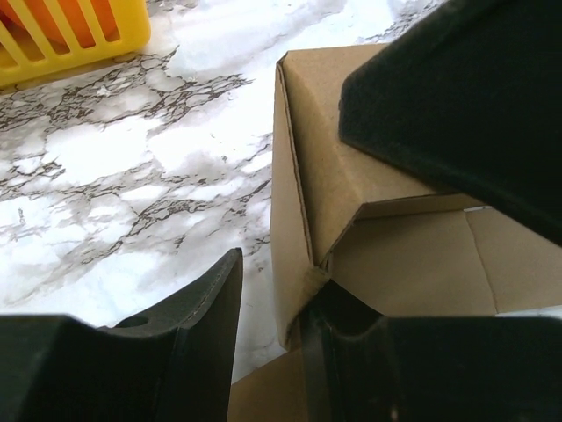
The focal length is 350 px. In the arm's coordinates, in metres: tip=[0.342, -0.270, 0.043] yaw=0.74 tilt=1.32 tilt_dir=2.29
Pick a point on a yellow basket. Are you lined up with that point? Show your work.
Yellow basket: at (30, 54)
Where the gripper would land if it went straight down: (268, 258)
Error right in the picture ≈ -0.134 m
Error up in the picture ≈ 0.116 m
Picture right, in the arm's axes = (cos(yaw), sin(yaw)) = (cos(0.74), sin(0.74)) = (0.738, 0.674)
Picture up, in the arm's axes = (-sin(yaw), cos(yaw)) = (-0.674, 0.738)
Move = error right * picture right + error up * picture up = -0.134 * (0.738, 0.674) + 0.116 * (-0.674, 0.738) = (-0.177, -0.005) m
New position = tip + move = (0.342, -0.270) + (-0.177, -0.005) = (0.165, -0.275) m
Length of the move = sqrt((-0.177)^2 + (-0.005)^2) = 0.177 m
Lined up (within 0.02 m)? 0.177 >= 0.02, so no
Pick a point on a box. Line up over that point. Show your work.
Box: at (335, 230)
Where the gripper would land if it went straight down: (268, 258)
Error right in the picture ≈ 0.012 m
Error up in the picture ≈ -0.021 m (measured in the arm's xy plane; from this camera angle, the point appears above the landing spot)
Picture right, in the arm's axes = (cos(yaw), sin(yaw)) = (cos(0.74), sin(0.74)) = (0.738, 0.674)
Picture up, in the arm's axes = (-sin(yaw), cos(yaw)) = (-0.674, 0.738)
Move = error right * picture right + error up * picture up = 0.012 * (0.738, 0.674) + (-0.021) * (-0.674, 0.738) = (0.023, -0.007) m
New position = tip + move = (0.342, -0.270) + (0.023, -0.007) = (0.365, -0.277) m
Length of the move = sqrt(0.023^2 + (-0.007)^2) = 0.024 m
Lined up to begin with (within 0.02 m)? 0.024 >= 0.02, so no
